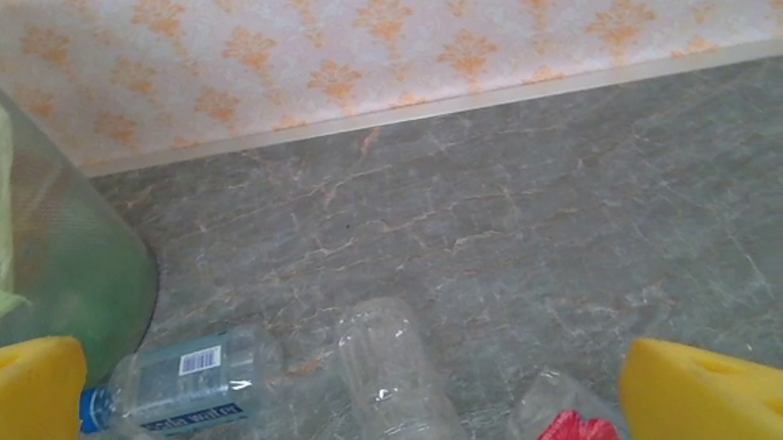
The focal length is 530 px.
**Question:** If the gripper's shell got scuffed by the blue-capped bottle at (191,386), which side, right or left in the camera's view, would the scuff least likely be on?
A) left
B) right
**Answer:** B

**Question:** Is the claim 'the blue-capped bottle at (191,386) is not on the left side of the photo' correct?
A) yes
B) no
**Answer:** B

